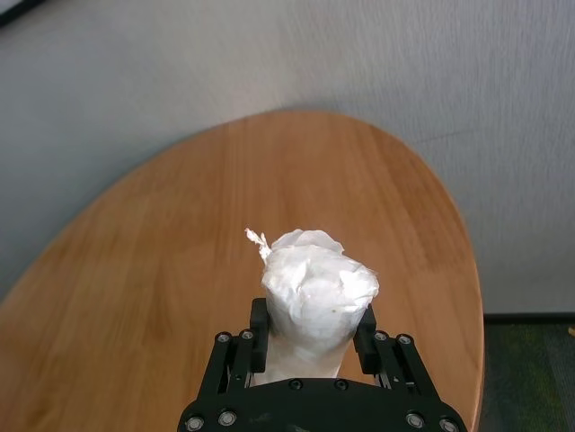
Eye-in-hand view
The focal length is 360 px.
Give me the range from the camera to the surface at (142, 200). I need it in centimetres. around 51.5 cm
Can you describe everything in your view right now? A crumpled white bundle, which looks like paper or thin plastic, is held between my black gripper fingers. Below it is a brown wooden surface with a rounded edge, set against a plain grey wall. A patch of dark green floor shows at the lower right.
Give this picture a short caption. Gripper holding a crumpled white bundle
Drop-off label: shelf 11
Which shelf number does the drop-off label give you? Shelf 11
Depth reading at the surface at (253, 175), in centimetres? around 43.8 cm
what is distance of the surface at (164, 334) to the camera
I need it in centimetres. around 33.6 cm
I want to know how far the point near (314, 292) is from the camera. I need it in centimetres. around 13.9 cm
